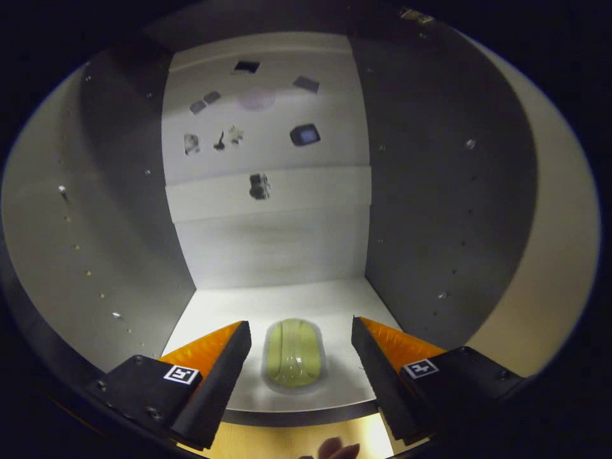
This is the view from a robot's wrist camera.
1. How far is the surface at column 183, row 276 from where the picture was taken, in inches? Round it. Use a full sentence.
The z-distance from the camera to the surface at column 183, row 276 is 13 inches.
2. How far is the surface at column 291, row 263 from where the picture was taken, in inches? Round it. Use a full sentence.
The z-distance from the camera to the surface at column 291, row 263 is 15 inches.
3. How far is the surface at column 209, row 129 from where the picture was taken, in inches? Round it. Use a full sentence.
The z-distance from the camera to the surface at column 209, row 129 is 11 inches.
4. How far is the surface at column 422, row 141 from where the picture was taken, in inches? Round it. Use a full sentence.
The z-distance from the camera to the surface at column 422, row 141 is 7 inches.
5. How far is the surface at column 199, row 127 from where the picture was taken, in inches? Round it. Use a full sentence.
The z-distance from the camera to the surface at column 199, row 127 is 11 inches.
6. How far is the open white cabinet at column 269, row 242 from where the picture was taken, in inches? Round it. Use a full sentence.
The z-distance from the camera to the open white cabinet at column 269, row 242 is 14 inches.
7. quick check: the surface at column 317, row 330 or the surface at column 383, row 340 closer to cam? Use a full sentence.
Of the surface at column 317, row 330 and the surface at column 383, row 340, the lower depth value goes to the surface at column 383, row 340.
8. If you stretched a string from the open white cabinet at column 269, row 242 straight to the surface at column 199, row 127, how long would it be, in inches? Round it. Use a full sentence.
The open white cabinet at column 269, row 242 and the surface at column 199, row 127 sit about 10 inches from each other.
